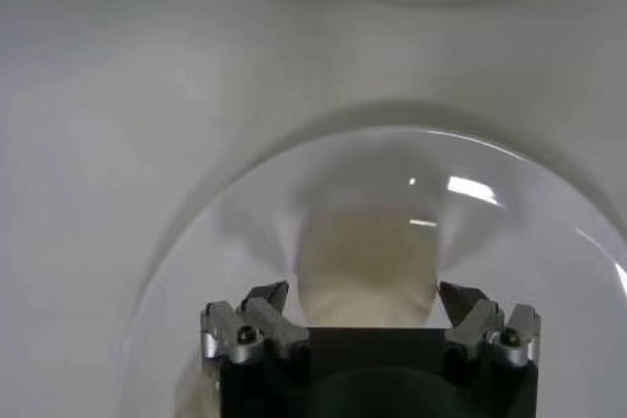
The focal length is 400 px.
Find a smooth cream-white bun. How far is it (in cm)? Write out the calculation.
Pixel: (366, 269)
Edges: (295, 267), (438, 267)
Apparent size = 438 - 295 = 143 px
Physical size ≈ 8.6 cm
Distance = focal length × physical size / apparent size = 400 × 8.6 / 143 = 24.1 cm
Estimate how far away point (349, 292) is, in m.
0.240
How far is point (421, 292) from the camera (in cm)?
24.1
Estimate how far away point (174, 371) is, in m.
0.227
